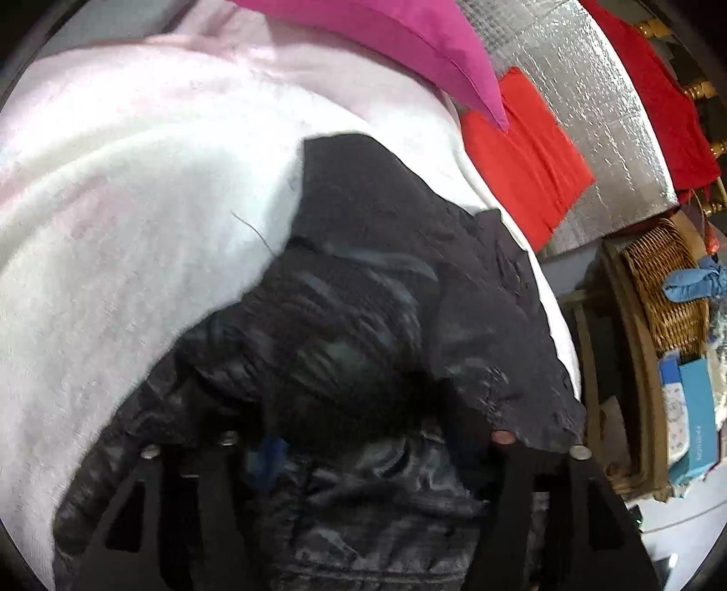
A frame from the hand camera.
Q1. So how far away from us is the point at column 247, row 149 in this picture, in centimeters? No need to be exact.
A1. 15 centimeters

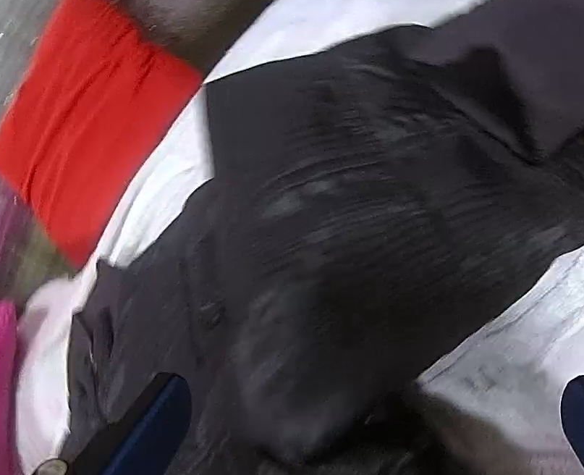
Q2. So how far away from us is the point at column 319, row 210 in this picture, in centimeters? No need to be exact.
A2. 17 centimeters

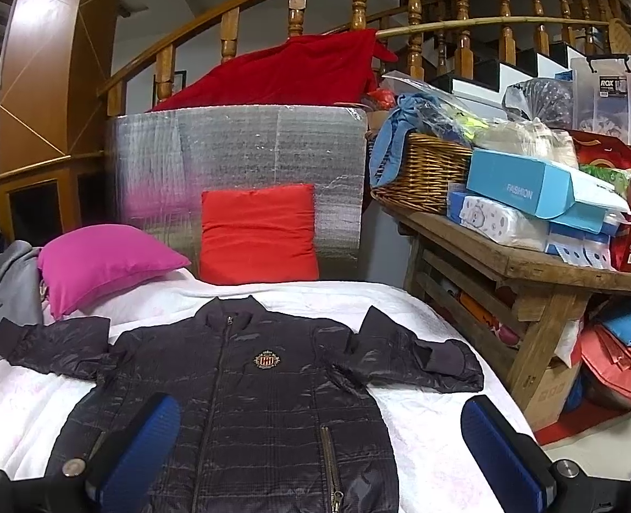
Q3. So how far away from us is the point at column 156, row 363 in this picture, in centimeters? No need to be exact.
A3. 58 centimeters

